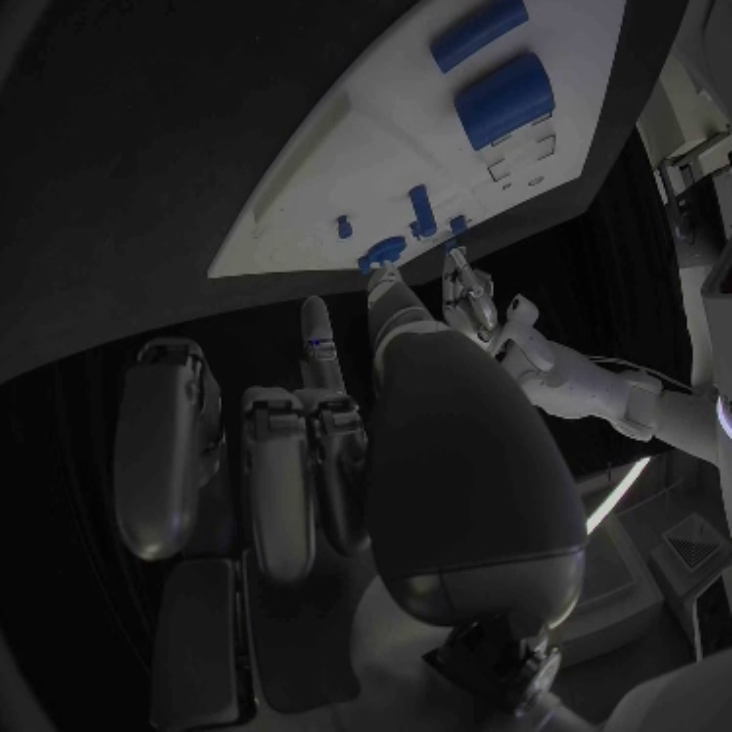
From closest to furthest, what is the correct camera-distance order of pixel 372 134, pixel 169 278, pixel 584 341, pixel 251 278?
pixel 372 134
pixel 169 278
pixel 251 278
pixel 584 341

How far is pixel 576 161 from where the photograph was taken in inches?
9.49

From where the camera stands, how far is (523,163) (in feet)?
0.65

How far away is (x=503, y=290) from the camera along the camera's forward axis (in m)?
1.15

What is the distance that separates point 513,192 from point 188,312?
483 millimetres

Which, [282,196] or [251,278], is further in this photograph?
[251,278]

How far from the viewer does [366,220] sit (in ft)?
0.83

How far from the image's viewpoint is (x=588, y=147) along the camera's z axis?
20.9 centimetres

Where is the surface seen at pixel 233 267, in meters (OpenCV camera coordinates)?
(-0.148, -0.088, 0.265)

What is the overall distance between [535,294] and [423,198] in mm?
1197

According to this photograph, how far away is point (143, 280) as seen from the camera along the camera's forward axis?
20.6 cm

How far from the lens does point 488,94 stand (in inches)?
4.64

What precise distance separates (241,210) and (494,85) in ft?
0.66

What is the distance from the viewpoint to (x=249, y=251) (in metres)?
0.25

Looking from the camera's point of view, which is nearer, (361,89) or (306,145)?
(361,89)

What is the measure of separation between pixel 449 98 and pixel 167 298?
0.33m

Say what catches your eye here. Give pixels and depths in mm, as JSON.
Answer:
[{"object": "cylinder", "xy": [503, 96], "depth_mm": 114}, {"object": "board", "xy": [406, 132], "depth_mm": 160}]

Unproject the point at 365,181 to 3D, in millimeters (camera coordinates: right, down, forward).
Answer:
(-1, -115, 185)
